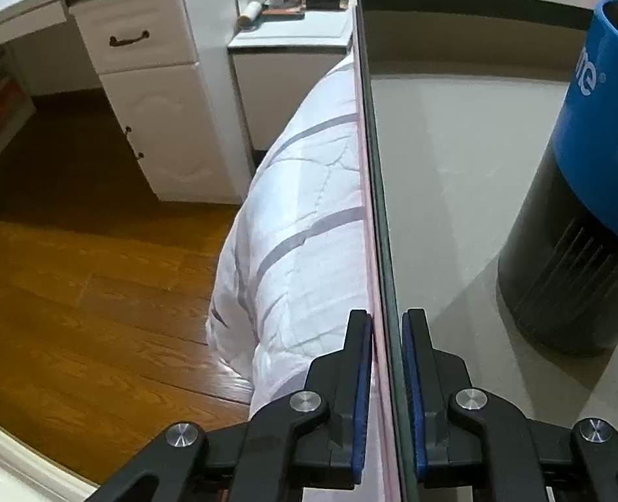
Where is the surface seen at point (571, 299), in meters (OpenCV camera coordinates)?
(0.077, 0.016, 0.101)

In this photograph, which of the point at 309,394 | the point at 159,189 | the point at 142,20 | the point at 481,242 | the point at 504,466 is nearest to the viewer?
the point at 504,466

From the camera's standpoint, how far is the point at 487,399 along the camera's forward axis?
0.238ft

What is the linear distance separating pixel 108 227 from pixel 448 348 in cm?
123.2

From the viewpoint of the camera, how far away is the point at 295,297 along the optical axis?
162mm

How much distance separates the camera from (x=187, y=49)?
733 millimetres

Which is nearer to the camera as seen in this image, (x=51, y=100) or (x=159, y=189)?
(x=159, y=189)

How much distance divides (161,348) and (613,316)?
96.2 centimetres

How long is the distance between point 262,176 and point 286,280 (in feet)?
0.251

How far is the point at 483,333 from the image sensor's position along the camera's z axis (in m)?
0.135

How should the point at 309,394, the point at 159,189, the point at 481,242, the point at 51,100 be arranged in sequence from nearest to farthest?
1. the point at 309,394
2. the point at 481,242
3. the point at 159,189
4. the point at 51,100

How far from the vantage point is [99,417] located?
829 millimetres

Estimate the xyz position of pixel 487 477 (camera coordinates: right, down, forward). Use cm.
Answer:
(2.8, 3.9, 5.6)

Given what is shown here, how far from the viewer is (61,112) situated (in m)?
1.625

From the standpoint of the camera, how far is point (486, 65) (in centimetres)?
23.6

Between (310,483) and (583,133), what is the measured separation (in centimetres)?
9.5

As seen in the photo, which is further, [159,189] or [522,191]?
[159,189]

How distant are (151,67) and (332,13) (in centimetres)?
46.9

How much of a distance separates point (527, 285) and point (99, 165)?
1.522m

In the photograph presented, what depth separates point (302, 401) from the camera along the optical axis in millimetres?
79

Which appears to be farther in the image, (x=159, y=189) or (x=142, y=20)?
(x=159, y=189)

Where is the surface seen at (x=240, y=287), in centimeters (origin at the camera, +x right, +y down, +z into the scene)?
(-4.6, 2.4, 26.4)

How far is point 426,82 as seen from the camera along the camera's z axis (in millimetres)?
226
